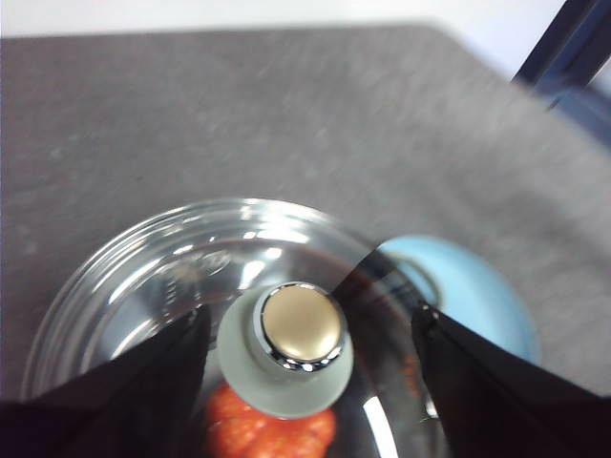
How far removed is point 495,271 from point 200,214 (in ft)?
1.269

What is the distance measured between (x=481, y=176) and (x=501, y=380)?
61.0 centimetres

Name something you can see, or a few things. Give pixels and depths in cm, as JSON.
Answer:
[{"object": "lid", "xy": [172, 286], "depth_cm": 29.8}]

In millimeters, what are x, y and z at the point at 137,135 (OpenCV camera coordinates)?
(-203, -109, 507)

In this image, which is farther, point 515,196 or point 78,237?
point 515,196

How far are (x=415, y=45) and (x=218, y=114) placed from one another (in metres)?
0.491

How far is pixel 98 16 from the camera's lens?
587 millimetres

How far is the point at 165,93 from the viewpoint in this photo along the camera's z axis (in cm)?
56.5

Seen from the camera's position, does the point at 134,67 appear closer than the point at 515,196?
Yes

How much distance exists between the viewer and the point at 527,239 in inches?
22.95

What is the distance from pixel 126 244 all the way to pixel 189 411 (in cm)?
18.1

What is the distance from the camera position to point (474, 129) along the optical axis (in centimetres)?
72.3

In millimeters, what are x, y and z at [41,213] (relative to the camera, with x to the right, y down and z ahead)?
(-258, -16, 414)

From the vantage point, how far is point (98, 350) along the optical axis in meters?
0.252

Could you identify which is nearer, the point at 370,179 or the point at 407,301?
the point at 407,301

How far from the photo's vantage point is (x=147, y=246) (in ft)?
0.904

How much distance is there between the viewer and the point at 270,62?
680mm

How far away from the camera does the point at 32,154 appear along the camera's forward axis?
45.3 cm
